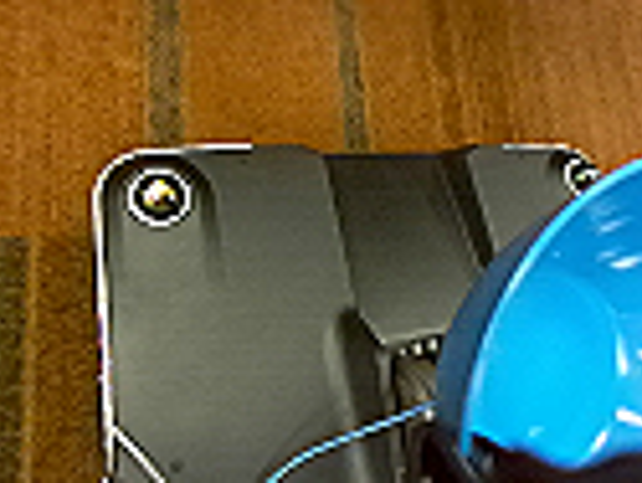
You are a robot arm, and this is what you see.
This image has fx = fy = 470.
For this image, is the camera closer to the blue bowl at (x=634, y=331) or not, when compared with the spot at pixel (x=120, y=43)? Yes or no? yes
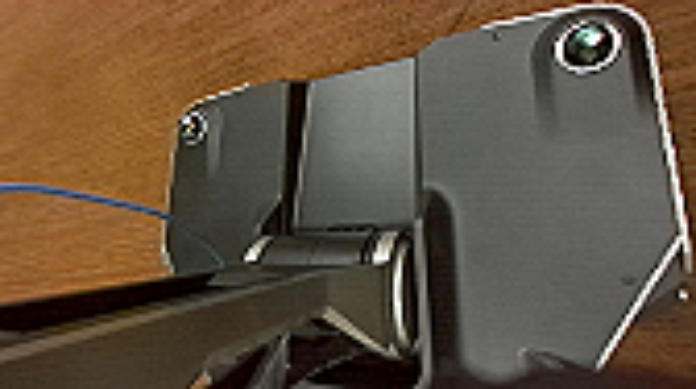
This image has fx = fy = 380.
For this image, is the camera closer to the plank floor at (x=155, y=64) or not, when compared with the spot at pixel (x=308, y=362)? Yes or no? no
